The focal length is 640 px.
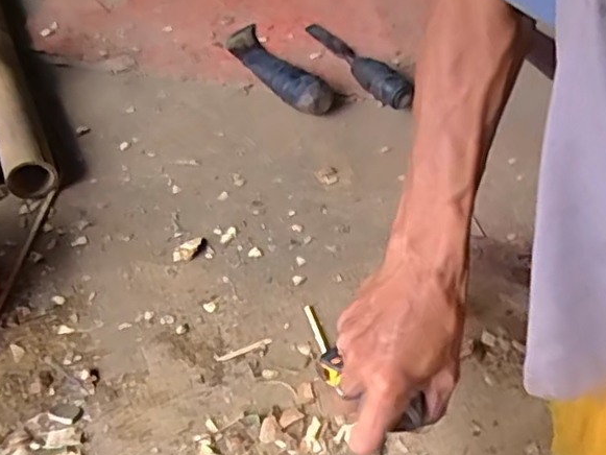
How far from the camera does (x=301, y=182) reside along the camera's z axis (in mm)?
665

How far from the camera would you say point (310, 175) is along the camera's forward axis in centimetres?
66.9

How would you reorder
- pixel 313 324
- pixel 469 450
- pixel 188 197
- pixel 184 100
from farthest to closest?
pixel 184 100 > pixel 188 197 > pixel 313 324 > pixel 469 450

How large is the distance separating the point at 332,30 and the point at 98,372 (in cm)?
49.6

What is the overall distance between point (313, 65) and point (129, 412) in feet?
1.472

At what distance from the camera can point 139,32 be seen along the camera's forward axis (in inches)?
32.06

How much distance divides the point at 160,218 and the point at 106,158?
111mm

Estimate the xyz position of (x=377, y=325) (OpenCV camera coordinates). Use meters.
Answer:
(0.045, 0.059, 0.408)

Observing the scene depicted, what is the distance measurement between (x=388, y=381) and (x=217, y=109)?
0.442m

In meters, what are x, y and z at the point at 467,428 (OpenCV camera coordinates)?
(0.125, 0.152, 0.515)

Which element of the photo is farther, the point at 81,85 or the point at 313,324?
the point at 81,85

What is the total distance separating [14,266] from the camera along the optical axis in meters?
0.609

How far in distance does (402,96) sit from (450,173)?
1.037ft

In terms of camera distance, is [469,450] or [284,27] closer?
[469,450]

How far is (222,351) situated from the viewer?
556 mm

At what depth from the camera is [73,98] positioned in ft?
2.453

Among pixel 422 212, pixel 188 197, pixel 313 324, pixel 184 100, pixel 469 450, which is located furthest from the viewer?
pixel 184 100

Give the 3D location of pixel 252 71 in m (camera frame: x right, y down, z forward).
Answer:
(-0.062, -0.189, 0.759)

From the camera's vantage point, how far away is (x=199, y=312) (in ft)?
1.898

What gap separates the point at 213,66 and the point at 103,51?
6.08 inches

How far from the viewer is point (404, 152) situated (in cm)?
69.0

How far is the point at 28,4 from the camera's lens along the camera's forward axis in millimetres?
880
